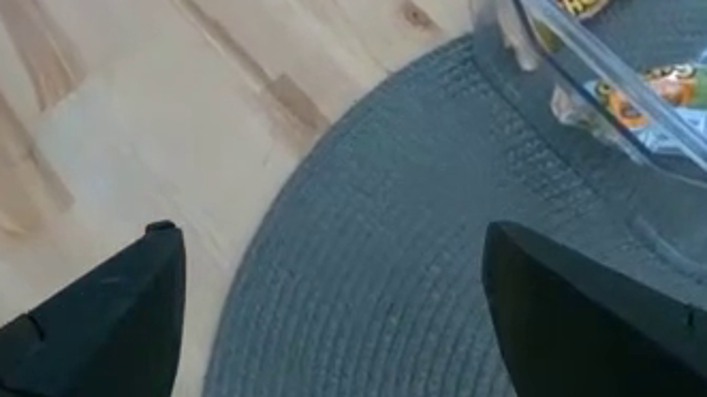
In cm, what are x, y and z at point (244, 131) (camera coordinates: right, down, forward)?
(-4.9, -3.0, 30.7)

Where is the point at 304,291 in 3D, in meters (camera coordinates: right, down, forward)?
(-0.021, 0.037, 0.286)

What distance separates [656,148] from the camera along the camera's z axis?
0.270m

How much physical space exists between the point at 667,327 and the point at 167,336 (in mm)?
61

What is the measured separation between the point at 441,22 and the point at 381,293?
0.123m

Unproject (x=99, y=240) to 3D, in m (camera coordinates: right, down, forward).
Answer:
(-0.113, 0.018, 0.301)

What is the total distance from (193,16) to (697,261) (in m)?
0.238

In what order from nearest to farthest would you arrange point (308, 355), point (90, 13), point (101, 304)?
1. point (101, 304)
2. point (308, 355)
3. point (90, 13)

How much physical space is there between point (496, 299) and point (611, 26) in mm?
230

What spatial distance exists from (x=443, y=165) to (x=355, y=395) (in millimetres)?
98

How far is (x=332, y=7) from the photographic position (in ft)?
1.047

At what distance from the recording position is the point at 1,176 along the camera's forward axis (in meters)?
0.314

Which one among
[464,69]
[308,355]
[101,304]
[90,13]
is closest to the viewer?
[101,304]

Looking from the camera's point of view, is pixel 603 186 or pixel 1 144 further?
pixel 1 144

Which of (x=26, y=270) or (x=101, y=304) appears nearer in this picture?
(x=101, y=304)

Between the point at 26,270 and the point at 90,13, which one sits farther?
the point at 90,13

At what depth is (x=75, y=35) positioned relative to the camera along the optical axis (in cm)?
33.0

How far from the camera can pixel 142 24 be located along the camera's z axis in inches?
12.90

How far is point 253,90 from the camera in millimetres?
312

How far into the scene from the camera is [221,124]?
0.309 m

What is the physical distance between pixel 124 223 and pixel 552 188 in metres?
0.181

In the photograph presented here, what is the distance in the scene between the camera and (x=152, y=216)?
30.1 cm

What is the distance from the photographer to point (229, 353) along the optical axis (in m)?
0.282
